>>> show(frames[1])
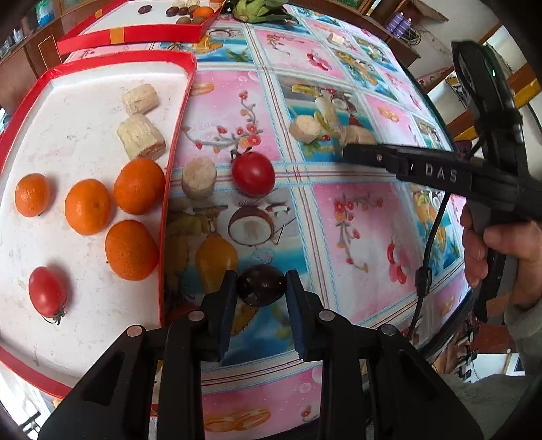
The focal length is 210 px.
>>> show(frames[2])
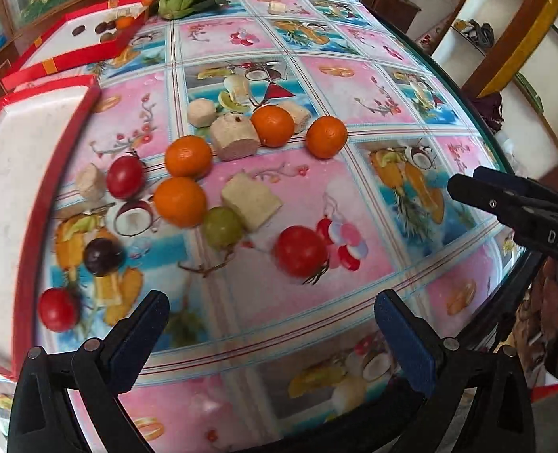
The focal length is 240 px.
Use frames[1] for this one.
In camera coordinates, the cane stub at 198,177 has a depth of 13 cm.
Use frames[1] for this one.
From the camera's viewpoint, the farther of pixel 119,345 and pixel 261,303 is pixel 261,303.
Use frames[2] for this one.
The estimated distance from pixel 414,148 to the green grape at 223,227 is 23 cm.
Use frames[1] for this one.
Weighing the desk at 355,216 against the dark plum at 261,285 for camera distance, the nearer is the dark plum.
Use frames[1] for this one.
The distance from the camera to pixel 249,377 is 12 cm.
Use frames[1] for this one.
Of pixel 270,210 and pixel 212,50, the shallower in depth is pixel 270,210.
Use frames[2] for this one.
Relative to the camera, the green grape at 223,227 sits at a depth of 15 cm.
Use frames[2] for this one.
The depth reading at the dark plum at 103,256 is 13 cm.
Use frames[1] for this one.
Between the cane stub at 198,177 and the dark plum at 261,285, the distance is 8 cm.
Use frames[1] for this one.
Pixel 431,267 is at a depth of 19 cm.
